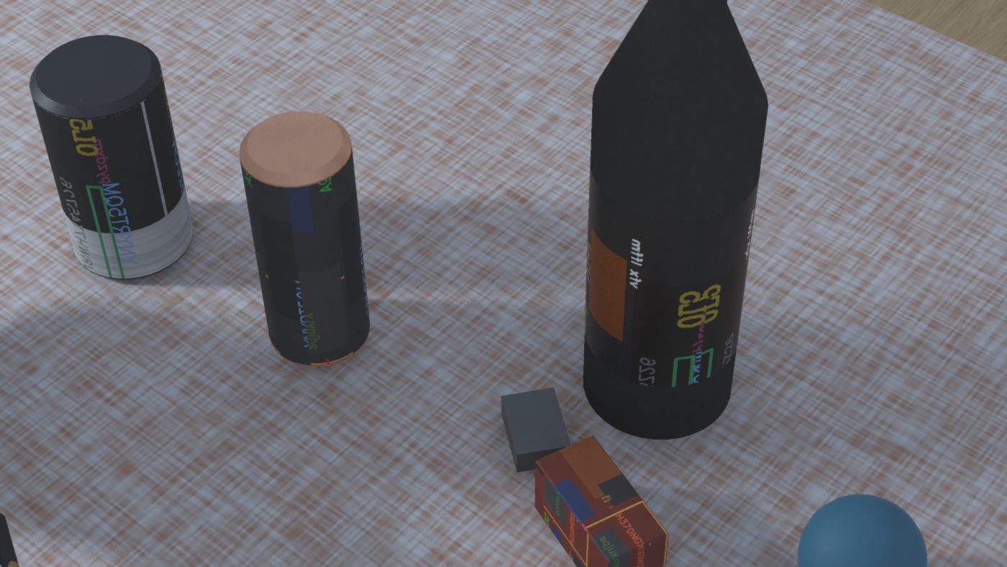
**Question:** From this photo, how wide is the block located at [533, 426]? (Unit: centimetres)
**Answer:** 2.9 cm

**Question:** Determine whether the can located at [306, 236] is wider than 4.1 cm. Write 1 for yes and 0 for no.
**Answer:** 1

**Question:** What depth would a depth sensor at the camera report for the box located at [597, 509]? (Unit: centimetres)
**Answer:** 75.8 cm

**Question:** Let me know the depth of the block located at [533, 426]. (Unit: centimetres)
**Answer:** 82.3 cm

